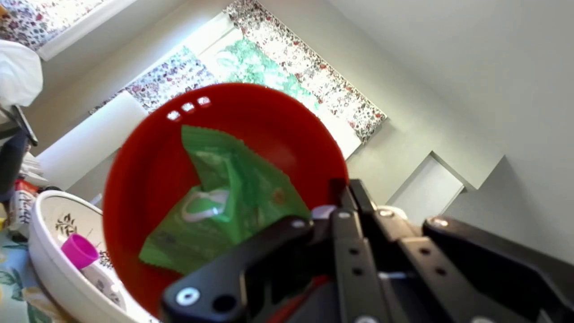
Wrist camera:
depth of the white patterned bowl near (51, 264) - 0.409m
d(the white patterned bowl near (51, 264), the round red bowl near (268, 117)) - 0.388m
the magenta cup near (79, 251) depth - 0.520m
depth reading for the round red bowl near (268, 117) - 0.193m
